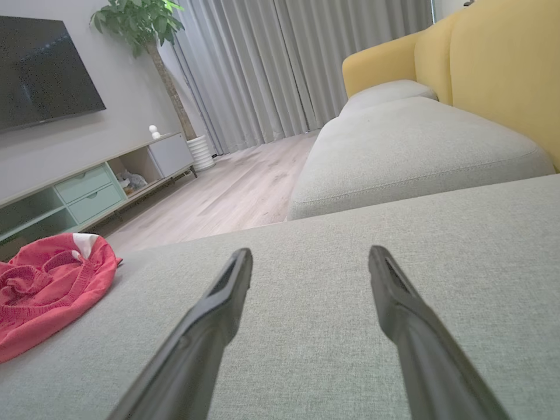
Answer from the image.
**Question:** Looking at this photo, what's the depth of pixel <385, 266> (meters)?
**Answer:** 0.089m.

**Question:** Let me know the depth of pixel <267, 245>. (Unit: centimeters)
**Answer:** 40.2cm, roughly.

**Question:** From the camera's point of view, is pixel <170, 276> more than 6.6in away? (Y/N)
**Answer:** Y

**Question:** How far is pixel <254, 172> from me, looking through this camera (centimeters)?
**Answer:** Maybe 259.7cm.

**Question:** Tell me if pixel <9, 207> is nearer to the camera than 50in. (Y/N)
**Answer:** N

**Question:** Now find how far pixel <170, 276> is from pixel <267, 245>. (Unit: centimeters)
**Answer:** About 14.4cm, straight-line.

